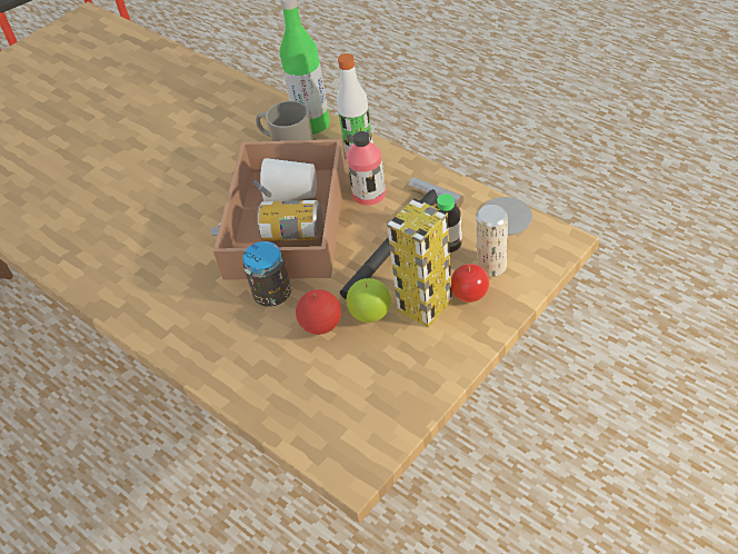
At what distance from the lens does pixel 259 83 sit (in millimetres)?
2017

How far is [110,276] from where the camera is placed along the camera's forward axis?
1653mm

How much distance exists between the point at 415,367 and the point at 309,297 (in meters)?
0.212

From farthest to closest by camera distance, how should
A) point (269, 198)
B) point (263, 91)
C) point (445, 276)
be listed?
point (263, 91) → point (269, 198) → point (445, 276)

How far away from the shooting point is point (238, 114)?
6.394ft

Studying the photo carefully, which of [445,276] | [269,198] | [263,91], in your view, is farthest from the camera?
[263,91]

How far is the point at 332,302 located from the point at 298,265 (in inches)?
5.36

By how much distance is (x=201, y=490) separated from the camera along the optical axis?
82.35 inches

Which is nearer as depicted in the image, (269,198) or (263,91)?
(269,198)

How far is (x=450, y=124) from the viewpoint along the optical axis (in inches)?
114.51

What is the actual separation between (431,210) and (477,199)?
337 millimetres

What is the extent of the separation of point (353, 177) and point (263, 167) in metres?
0.172

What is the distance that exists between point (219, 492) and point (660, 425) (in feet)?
3.480

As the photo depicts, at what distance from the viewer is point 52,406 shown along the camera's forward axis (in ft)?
7.558

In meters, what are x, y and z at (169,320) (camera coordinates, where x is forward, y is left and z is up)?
(1.564, 0.351, -0.077)

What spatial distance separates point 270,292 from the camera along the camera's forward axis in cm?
152.6

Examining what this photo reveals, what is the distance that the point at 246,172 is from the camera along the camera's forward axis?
176.2 centimetres

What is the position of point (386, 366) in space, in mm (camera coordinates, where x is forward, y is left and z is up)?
(1447, -29, -148)

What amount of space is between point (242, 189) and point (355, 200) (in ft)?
0.728

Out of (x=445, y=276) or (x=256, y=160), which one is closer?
(x=445, y=276)

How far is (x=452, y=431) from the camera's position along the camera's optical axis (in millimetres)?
2122

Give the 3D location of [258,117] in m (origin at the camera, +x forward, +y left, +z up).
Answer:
(1.826, 0.228, 0.330)
